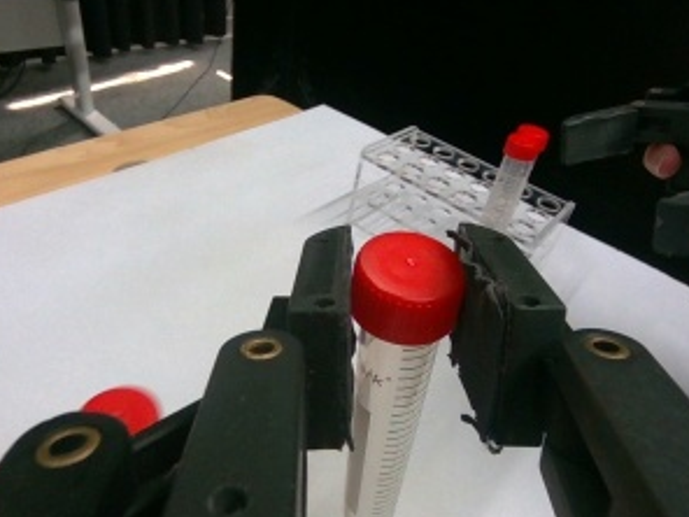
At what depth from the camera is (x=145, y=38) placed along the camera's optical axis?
2244 mm

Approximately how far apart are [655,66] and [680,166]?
70.0cm

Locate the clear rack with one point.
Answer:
[445,175]

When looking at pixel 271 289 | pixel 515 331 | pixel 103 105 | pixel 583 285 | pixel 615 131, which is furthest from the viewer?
pixel 103 105

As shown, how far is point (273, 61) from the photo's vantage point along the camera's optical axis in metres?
1.512

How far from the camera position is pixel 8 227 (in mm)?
371

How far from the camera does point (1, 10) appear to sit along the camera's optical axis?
4.694 feet

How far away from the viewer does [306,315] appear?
2.94 inches

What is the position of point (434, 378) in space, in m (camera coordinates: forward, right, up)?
(0.326, 0.058, -0.077)

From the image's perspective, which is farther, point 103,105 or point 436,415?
point 103,105

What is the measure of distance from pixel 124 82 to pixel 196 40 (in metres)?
0.591

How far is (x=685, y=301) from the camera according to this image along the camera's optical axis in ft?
1.418

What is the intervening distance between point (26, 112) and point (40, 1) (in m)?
0.395

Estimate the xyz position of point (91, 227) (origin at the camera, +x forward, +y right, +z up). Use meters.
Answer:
(0.386, -0.191, 0.024)

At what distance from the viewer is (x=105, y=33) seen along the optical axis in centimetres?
210.4

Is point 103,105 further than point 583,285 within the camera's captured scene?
Yes

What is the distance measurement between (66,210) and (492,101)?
88.7cm

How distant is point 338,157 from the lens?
53.4cm

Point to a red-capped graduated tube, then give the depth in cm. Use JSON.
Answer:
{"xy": [392, 357], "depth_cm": 9.6}
